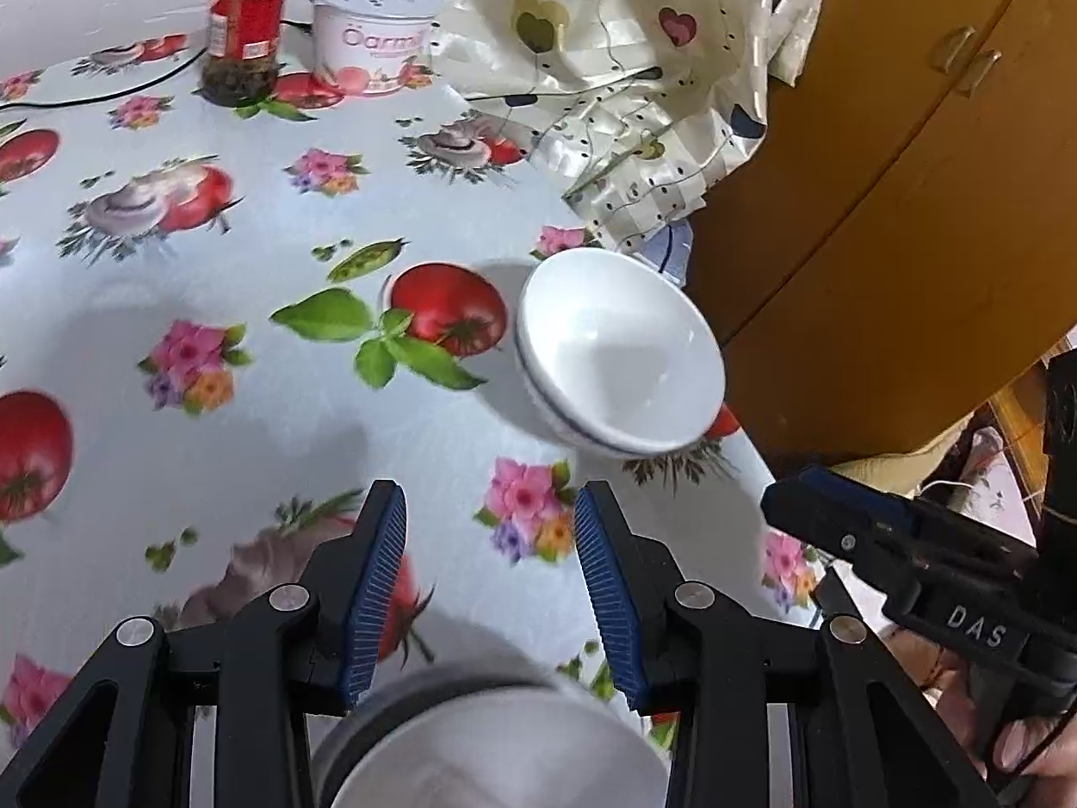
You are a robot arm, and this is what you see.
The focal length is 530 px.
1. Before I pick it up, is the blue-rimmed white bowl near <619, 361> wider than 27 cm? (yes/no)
No
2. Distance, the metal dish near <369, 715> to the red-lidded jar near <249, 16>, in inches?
Best guess: 16.1 in.
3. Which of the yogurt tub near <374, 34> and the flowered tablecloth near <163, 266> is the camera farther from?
That's the yogurt tub.
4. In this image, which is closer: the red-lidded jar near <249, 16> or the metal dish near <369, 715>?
The metal dish is closer to the camera.
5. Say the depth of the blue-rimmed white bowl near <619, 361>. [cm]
It's 28.9 cm away.
